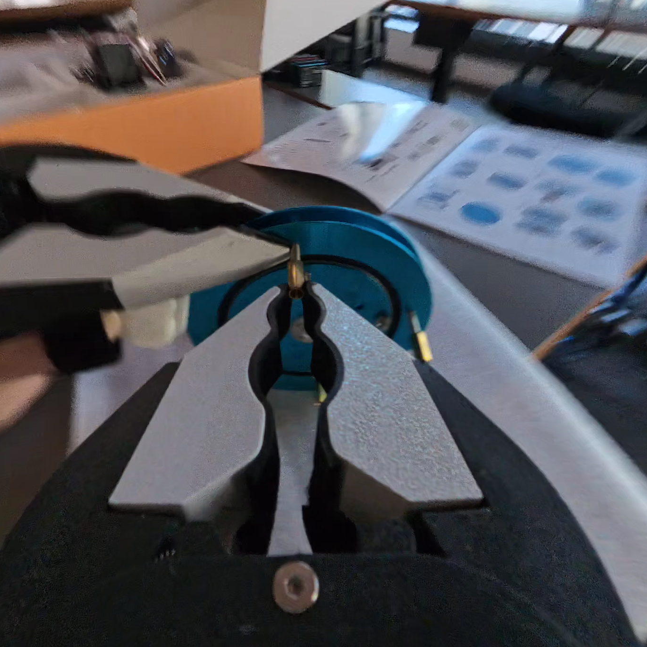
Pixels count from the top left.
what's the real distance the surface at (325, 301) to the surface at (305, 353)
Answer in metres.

0.089m.

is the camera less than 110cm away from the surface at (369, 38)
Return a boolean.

False

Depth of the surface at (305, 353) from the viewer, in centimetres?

20.5cm.

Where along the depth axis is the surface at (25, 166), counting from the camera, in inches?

5.7in.

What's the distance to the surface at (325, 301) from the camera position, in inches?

4.7in.

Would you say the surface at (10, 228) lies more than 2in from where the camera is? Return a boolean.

True

